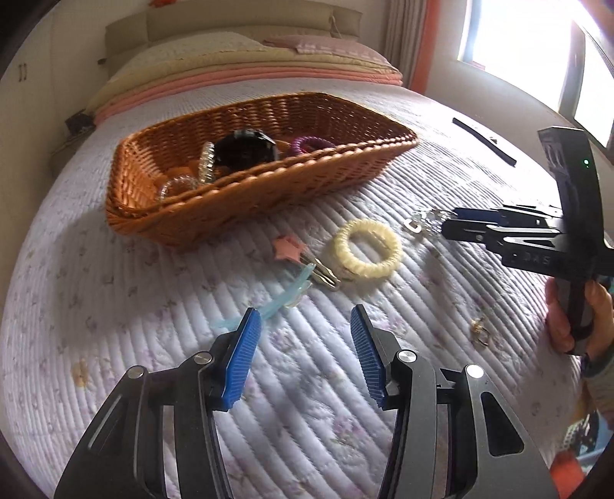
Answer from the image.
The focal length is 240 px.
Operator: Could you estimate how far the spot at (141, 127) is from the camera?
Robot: I'd estimate 0.384 m.
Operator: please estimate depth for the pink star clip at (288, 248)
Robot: About 0.162 m from the camera.
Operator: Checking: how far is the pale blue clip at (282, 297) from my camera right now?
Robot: It's 0.148 m away.
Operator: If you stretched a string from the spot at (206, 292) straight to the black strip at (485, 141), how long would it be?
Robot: Approximately 0.817 m.
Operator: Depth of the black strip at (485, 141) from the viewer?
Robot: The depth is 0.517 m.
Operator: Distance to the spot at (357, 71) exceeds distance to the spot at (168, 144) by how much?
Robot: Around 0.809 m, I think.
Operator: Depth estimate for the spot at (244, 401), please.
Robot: I'd say 0.103 m.
